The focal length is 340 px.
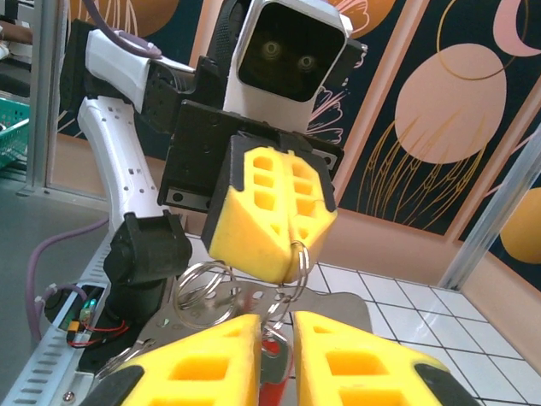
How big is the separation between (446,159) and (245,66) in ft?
2.423

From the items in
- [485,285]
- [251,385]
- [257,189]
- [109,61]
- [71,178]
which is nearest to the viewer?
[251,385]

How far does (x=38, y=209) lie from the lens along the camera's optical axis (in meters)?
0.595

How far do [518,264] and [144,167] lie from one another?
2.721 ft

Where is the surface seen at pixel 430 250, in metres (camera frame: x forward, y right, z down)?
(0.872, 0.415, 0.122)

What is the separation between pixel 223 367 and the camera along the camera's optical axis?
0.070 metres

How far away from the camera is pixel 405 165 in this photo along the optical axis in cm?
76.6

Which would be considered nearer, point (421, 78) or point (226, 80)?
point (226, 80)

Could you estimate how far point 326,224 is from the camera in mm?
143

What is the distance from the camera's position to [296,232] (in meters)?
0.131

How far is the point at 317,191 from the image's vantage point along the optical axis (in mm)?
157

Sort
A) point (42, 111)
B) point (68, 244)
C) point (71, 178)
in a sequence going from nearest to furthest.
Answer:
1. point (68, 244)
2. point (42, 111)
3. point (71, 178)

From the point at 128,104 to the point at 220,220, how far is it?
396 millimetres

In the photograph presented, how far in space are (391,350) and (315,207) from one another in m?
0.086

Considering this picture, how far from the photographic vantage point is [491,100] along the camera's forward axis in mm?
727

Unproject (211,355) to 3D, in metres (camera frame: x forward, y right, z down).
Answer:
(0.070, -0.012, 0.032)

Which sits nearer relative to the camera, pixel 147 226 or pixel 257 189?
pixel 257 189

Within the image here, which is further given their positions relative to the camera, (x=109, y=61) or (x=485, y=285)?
(x=485, y=285)

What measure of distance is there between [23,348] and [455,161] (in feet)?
2.792

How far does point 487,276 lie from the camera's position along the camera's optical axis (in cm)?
83.8

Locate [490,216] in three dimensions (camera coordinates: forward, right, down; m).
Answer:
(0.834, 0.547, 0.034)

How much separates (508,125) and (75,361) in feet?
3.001

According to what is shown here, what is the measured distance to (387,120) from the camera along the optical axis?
28.24 inches
